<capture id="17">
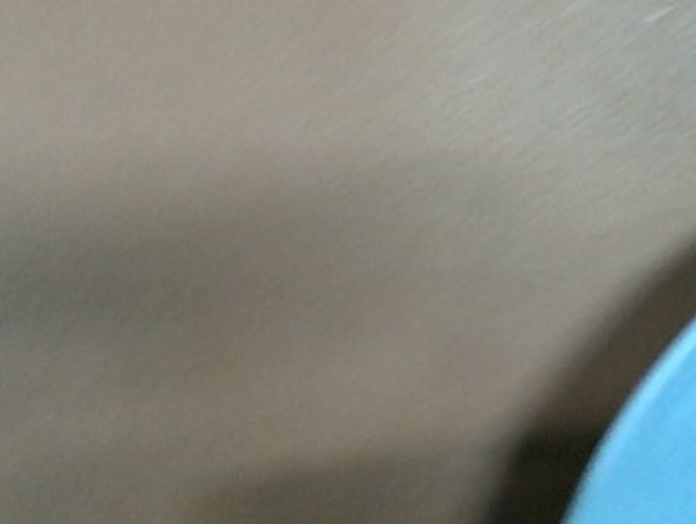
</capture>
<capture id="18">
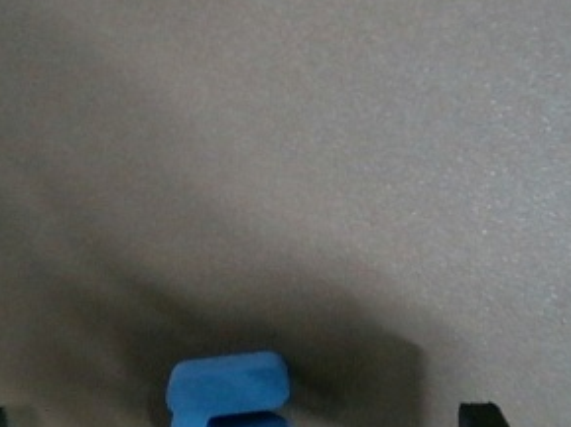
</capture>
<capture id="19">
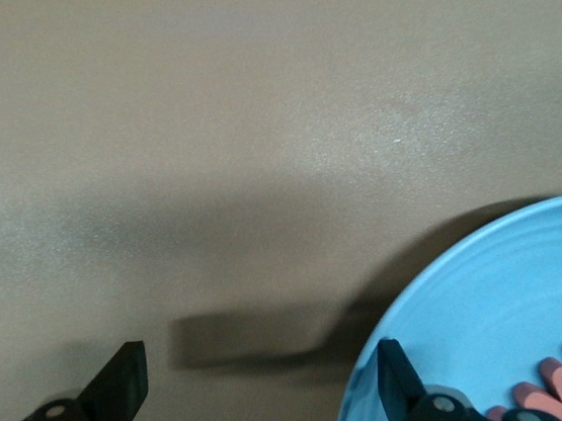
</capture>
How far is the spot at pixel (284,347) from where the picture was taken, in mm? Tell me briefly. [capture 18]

About 159 millimeters from the camera.

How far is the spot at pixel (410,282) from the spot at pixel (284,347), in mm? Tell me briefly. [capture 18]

Approximately 29 millimeters.

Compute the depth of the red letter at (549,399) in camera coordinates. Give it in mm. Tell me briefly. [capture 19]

Maybe 144 millimeters.

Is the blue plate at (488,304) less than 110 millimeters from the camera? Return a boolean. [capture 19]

false

